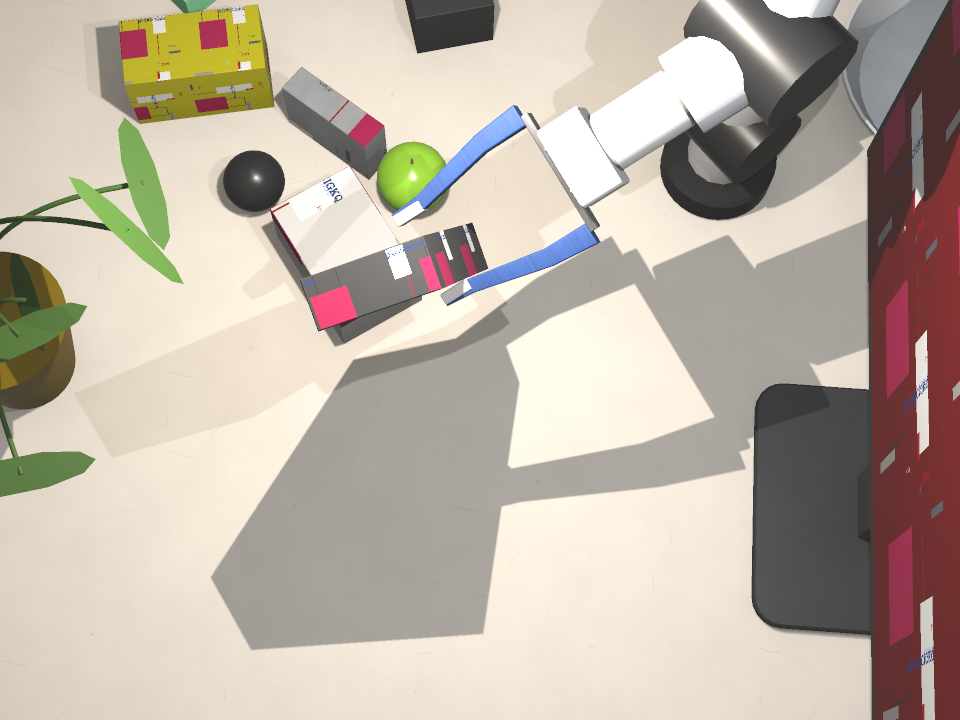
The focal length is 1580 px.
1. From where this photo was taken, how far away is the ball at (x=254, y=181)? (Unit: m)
1.43 m
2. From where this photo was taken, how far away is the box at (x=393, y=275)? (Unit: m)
1.06 m
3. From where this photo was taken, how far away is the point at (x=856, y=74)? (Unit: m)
1.52 m
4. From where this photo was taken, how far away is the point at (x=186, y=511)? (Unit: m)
1.38 m
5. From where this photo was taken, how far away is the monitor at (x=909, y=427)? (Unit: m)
1.19 m
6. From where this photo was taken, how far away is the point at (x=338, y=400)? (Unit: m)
1.42 m
